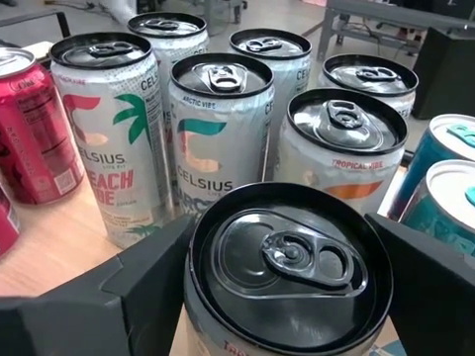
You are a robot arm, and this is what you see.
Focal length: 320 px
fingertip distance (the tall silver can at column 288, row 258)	2.3 cm
